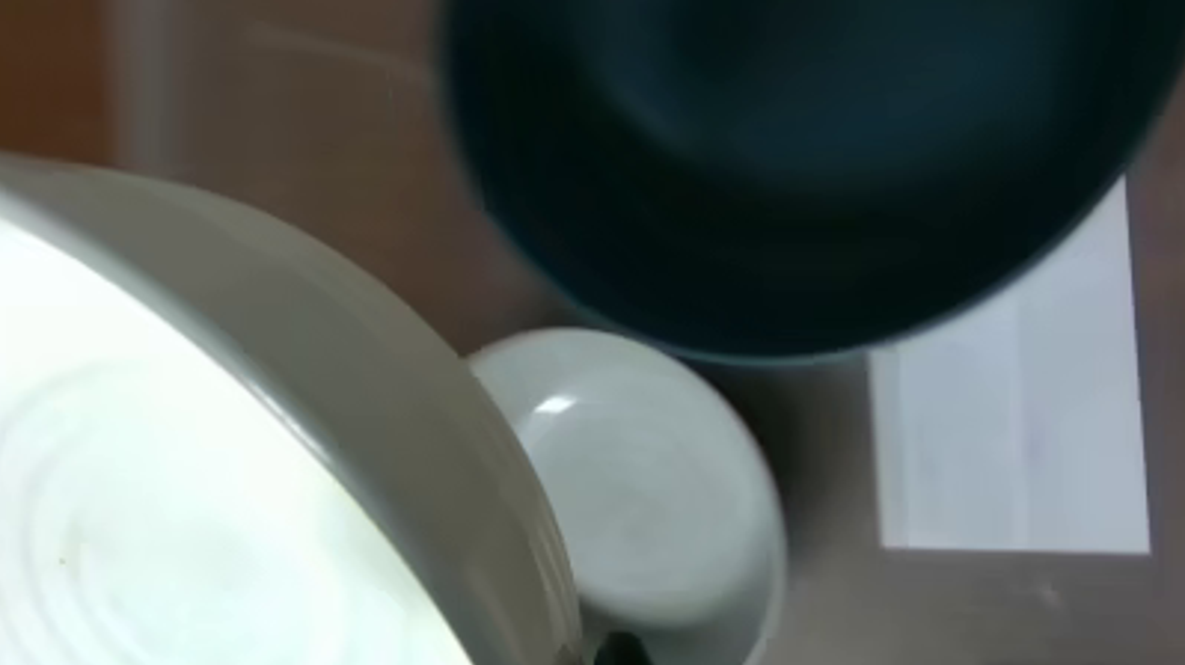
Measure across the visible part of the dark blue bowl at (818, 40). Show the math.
Real size ~ 15.7 cm
Edge pixels: (449, 95), (1165, 95)
Apparent size = 1165 - 449 = 716 px
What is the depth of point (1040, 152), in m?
0.226
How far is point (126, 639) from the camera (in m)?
0.132
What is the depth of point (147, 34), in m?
0.414
